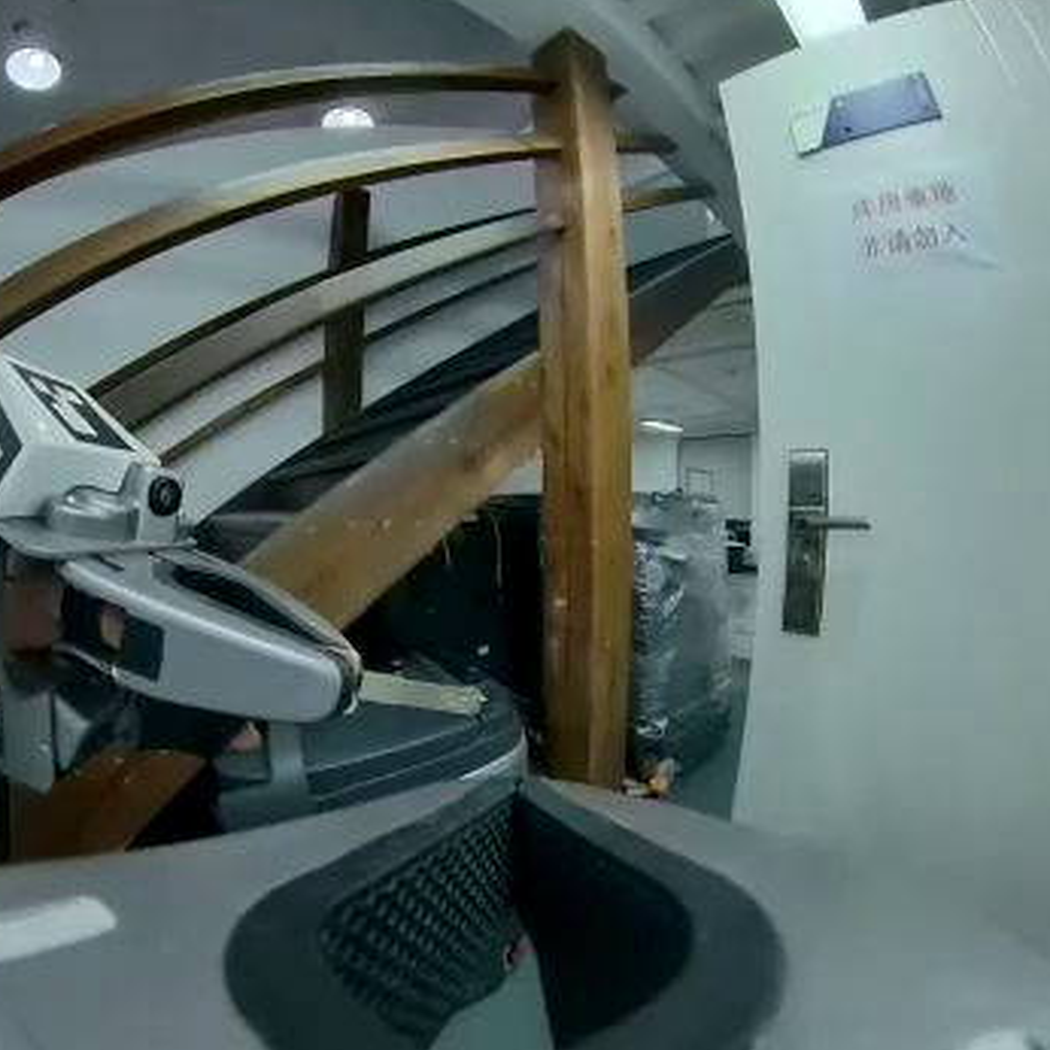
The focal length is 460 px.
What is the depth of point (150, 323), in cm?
142.0
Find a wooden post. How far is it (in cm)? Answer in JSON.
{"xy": [587, 392], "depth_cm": 95.1}
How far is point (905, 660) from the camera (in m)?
0.652
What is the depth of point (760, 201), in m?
0.725
